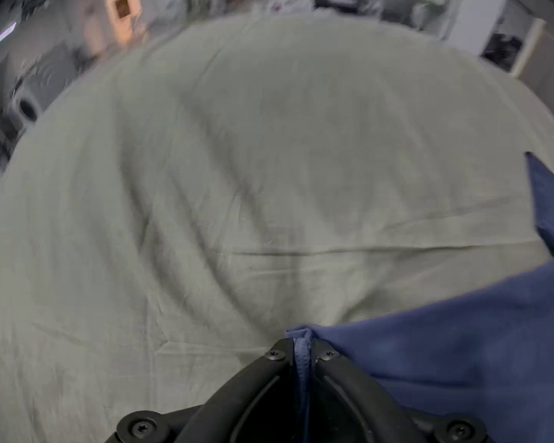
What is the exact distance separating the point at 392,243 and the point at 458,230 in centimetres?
5.6

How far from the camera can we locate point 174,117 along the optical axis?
178 millimetres

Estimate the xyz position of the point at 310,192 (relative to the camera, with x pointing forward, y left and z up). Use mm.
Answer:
(127, -20, 17)

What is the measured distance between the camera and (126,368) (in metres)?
0.08

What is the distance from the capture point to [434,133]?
0.511 feet

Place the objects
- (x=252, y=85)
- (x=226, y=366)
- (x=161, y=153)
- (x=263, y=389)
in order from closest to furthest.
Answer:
(x=263, y=389)
(x=226, y=366)
(x=161, y=153)
(x=252, y=85)

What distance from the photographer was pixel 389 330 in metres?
0.09

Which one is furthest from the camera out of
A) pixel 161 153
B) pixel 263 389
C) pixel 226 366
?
pixel 161 153

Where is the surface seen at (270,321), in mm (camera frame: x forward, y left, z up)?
(96, 4, -47)

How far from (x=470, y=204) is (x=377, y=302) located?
11.1 centimetres

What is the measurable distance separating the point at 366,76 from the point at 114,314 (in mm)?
313

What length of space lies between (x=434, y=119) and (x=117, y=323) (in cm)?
30.3

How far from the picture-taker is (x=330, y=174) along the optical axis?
0.436 ft

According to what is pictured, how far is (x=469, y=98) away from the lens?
20.5cm

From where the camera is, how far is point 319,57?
231 mm

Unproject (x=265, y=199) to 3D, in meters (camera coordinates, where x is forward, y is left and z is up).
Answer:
(0.126, 0.006, 0.013)

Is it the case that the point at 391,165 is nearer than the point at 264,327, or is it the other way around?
the point at 264,327

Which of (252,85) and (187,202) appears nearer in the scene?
(187,202)

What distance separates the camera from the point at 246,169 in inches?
5.43

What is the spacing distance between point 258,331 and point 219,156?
0.375 feet

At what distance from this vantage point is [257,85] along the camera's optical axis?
193mm

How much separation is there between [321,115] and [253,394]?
0.603ft

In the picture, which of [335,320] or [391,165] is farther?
[391,165]
